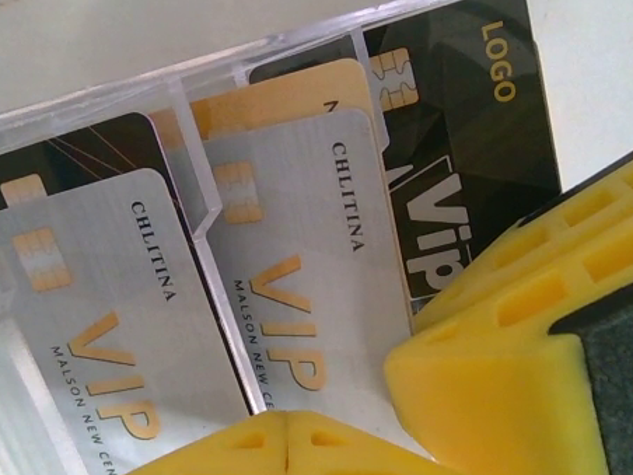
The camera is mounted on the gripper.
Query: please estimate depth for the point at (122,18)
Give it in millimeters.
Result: 125
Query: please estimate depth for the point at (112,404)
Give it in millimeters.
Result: 104
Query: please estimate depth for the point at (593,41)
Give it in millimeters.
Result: 245
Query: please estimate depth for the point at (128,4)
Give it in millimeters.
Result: 126
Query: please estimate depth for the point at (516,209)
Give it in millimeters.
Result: 116
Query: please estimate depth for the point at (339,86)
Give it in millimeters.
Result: 91
